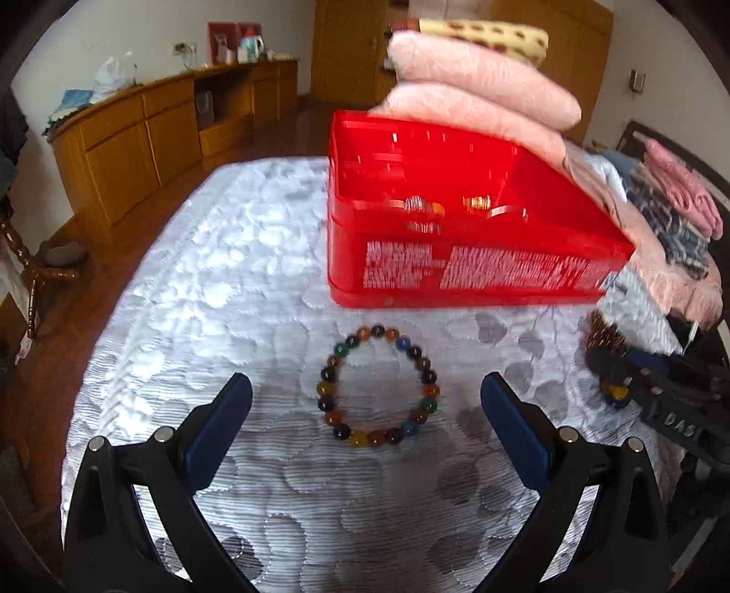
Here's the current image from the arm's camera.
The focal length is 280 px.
Question: Check: the spot at pixel (502,174) nearer than 13 centimetres to camera? Write 1 for yes and 0 for no.
Answer: 0

Question: How much distance lies between the spot at pixel (485,362) and the spot at pixel (490,170), point to point? No need to be exact.
Answer: Roughly 29 centimetres.

Question: Which sits further from the lens, the spot at pixel (490,170) or the spot at pixel (441,63)?
Answer: The farther one is the spot at pixel (441,63).

Question: From the camera, how far is the spot at pixel (277,423)? No need to be exact.
Answer: It's about 12 centimetres away.

